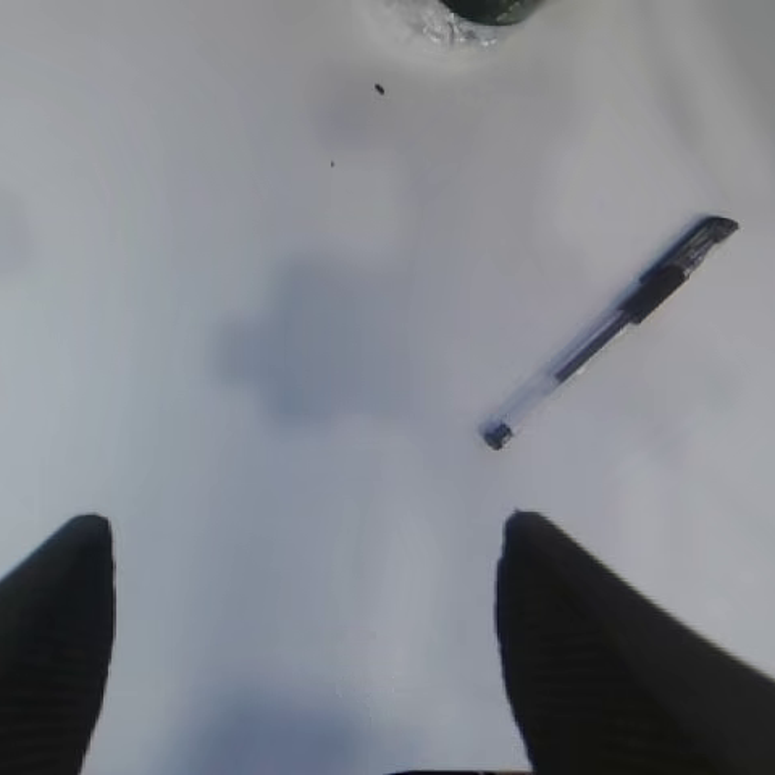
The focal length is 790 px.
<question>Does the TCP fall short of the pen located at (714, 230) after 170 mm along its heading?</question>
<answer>yes</answer>
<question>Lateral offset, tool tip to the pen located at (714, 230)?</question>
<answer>right by 17.9 cm</answer>
